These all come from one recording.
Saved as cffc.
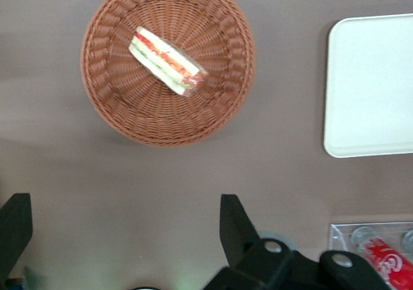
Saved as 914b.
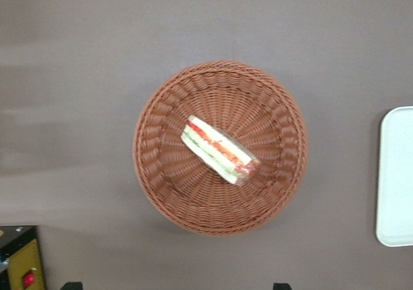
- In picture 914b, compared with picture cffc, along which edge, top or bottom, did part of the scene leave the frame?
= bottom
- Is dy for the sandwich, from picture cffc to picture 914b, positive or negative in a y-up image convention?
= negative
